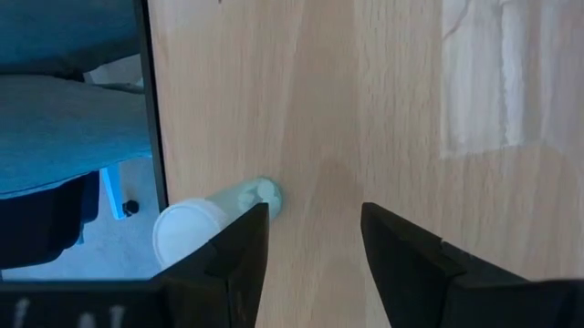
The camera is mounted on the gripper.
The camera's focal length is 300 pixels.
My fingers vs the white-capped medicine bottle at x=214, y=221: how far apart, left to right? left by 0.032 m
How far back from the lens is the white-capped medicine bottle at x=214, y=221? approximately 0.087 m
